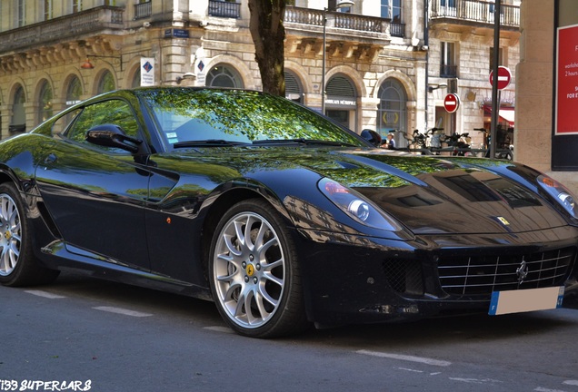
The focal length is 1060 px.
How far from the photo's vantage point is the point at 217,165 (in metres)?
5.48

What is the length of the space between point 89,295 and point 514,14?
4320 cm

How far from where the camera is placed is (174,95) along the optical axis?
21.3 feet

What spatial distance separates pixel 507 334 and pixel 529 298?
32cm

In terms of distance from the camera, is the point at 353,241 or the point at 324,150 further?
the point at 324,150

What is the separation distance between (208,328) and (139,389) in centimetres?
148

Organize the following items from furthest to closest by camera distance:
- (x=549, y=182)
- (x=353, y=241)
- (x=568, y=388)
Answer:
(x=549, y=182) > (x=353, y=241) > (x=568, y=388)

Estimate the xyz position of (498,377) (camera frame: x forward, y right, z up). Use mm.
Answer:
(4234, 839, -726)

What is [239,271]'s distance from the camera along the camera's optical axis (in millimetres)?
5266

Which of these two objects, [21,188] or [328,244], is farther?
[21,188]

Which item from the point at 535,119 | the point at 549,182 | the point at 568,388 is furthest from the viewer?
the point at 535,119

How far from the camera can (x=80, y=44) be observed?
135 feet

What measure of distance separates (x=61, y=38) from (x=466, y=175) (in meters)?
38.5

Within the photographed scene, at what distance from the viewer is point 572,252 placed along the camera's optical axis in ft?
17.4

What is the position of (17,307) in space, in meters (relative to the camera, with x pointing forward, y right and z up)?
(6.21, -1.59, -0.65)

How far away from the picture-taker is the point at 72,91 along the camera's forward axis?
145 feet

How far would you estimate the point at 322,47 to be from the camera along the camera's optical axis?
4172 cm

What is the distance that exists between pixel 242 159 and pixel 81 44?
37087 millimetres

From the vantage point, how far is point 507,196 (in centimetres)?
537

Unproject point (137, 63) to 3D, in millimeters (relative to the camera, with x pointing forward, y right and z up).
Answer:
(39062, -5588, 4883)

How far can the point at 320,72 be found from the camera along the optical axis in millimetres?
41938

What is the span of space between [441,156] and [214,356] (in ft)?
6.32

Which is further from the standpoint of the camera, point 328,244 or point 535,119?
point 535,119
